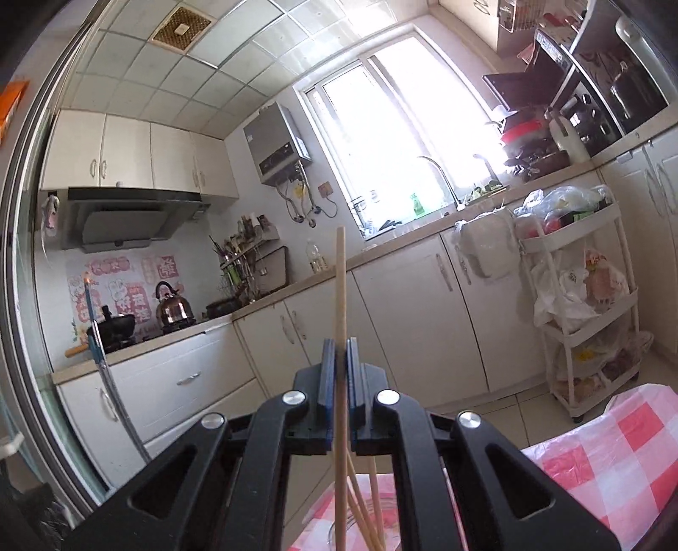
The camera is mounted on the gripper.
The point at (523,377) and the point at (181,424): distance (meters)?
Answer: about 1.437 m
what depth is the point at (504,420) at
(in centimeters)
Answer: about 75.1 cm
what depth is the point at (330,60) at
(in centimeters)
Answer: about 146.5 cm
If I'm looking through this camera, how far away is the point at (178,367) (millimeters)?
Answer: about 961 mm
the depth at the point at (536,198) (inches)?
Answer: about 21.2 in
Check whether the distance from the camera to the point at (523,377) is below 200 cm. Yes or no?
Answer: yes
